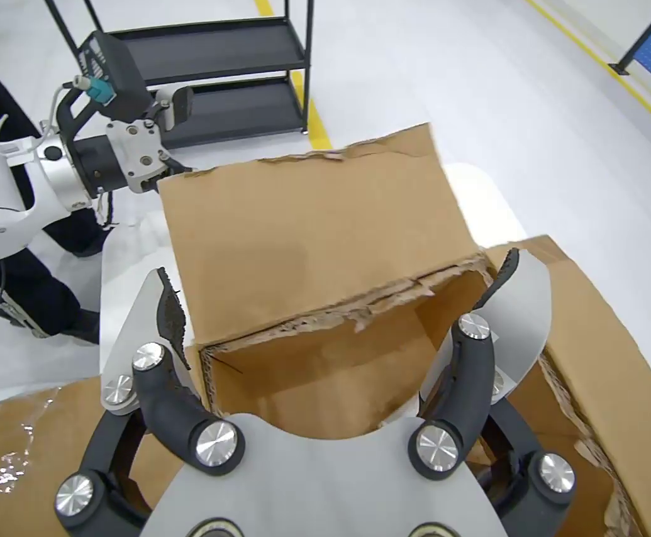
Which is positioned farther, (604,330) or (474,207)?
(474,207)

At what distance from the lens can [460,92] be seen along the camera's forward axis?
156.9 centimetres

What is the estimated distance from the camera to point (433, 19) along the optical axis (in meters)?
1.862

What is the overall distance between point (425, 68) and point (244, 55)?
3.630 feet

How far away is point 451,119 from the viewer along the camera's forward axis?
1.473 m

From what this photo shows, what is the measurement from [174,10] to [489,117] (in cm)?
195.9

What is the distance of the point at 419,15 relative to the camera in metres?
1.874

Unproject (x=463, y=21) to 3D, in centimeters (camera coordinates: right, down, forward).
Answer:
(97.5, -176.9, 189.8)

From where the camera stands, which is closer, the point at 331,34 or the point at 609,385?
the point at 609,385

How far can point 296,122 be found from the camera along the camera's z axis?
1.343m

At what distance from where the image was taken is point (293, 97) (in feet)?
4.572

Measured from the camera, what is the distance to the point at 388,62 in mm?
1624

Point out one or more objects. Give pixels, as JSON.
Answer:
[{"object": "open box", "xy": [304, 231]}]

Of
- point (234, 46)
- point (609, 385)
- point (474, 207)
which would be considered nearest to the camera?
point (609, 385)

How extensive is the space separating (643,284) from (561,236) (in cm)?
41.8

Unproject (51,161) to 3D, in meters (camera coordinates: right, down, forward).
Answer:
(-0.262, -0.100, 0.279)

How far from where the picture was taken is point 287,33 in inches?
45.95

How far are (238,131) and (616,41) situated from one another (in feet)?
9.260
